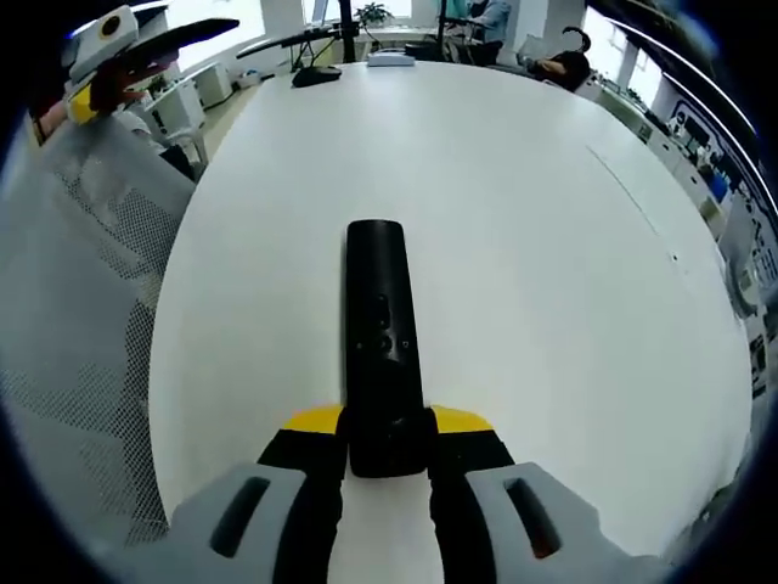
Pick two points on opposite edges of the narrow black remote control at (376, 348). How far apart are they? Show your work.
True span ~ 3.7 cm
Edges: (345, 351), (415, 345)
Apparent span = sqrt((415 - 345)**2 + (351 - 345)**2) = 70 px
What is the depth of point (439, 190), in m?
0.202
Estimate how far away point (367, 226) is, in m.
0.163
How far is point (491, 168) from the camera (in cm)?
22.0
